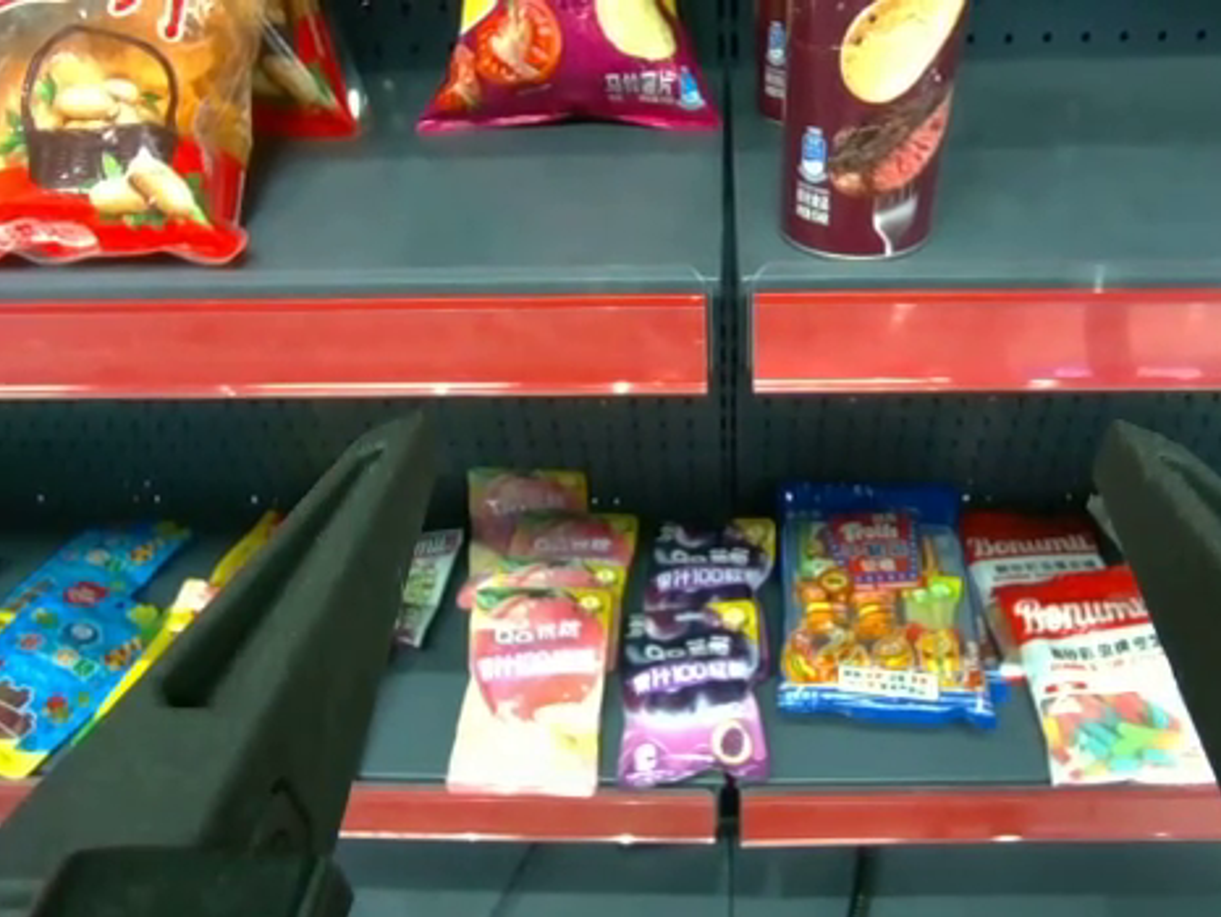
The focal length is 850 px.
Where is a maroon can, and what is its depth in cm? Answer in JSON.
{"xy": [873, 48], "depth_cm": 29.8}
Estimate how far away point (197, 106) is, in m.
0.378
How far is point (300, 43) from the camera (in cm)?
46.4
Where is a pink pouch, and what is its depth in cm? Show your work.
Position in the image: (559, 61)
Edge pixels: (448, 66), (694, 62)
Size in pixels = √((694 - 448)² + (66 - 62)²) = 246 px
Physical size ≈ 13.6 cm
Depth = focal length · physical size / size in pixels = 850 · 13.6 / 246 = 47.0 cm
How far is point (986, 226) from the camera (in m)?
0.355
